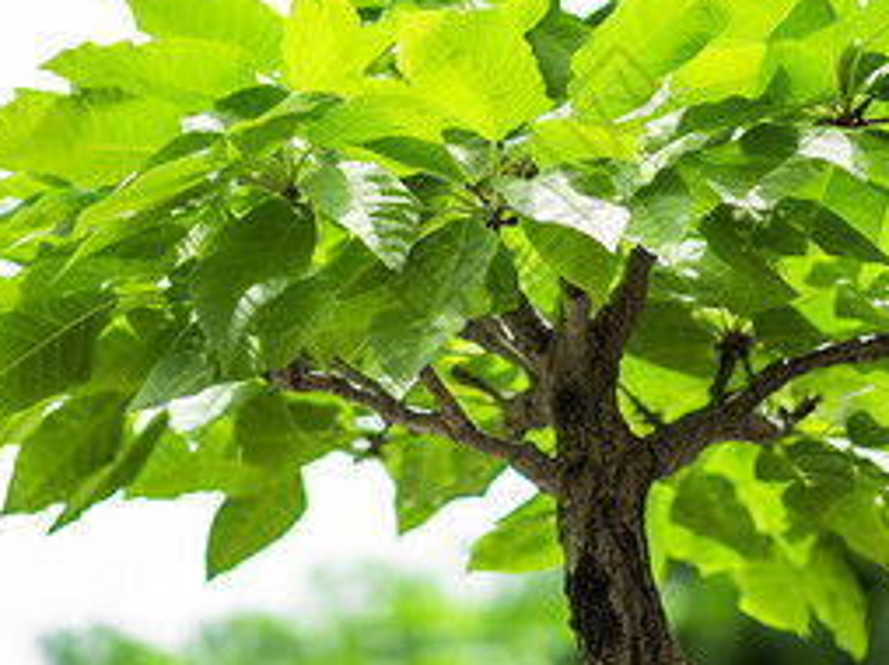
<question>I'd like the distance from the camera to the light green leaf at (x=71, y=134). [inches]</question>
<answer>Approximately 38.3 inches</answer>
<question>What depth would a depth sensor at the camera report for the green leaf at (x=159, y=68) (inches)?</question>
<answer>Approximately 38.3 inches</answer>
<question>Check the length of the green leaf at (x=159, y=68). [inches]</question>
<answer>Approximately 3.2 inches</answer>
